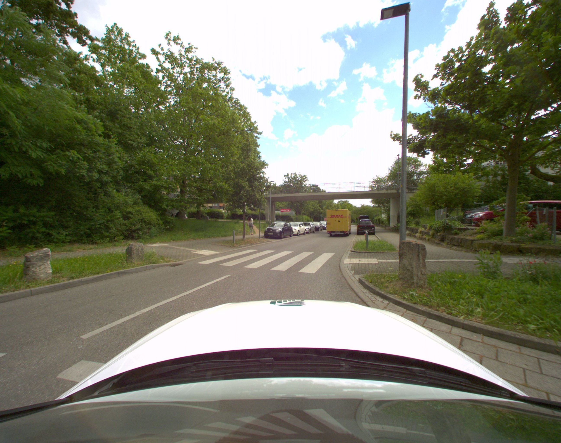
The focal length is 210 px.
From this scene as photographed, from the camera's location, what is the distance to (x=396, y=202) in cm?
3005

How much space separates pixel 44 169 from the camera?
7966 millimetres

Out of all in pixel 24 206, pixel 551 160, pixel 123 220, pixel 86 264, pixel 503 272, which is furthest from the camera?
pixel 551 160

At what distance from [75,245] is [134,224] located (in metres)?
2.71

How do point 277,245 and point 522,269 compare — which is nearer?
point 522,269

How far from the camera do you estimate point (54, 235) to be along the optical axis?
927cm

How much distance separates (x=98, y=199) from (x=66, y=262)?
6750 mm

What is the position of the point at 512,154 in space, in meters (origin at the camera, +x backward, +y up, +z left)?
(-7.52, 2.33, -8.18)

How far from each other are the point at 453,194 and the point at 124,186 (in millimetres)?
22690

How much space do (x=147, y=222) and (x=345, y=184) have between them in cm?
2357

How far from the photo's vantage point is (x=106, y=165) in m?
9.16

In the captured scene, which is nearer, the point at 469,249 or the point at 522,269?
the point at 522,269

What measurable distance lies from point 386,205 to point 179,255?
37.2m

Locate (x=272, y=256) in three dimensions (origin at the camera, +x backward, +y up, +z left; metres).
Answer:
(-8.82, -1.50, 0.49)

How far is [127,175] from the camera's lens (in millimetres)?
12769

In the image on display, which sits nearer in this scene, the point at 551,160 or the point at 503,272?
the point at 503,272

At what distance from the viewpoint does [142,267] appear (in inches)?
253

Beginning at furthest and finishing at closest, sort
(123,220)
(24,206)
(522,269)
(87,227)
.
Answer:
1. (123,220)
2. (87,227)
3. (24,206)
4. (522,269)

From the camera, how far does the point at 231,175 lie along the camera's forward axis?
42.3 feet

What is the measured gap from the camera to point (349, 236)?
70.2ft

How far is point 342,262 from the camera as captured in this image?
7.11 meters

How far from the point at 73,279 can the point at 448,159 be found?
49.2 feet

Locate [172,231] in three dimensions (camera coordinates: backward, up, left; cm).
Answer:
(-1549, -79, 826)
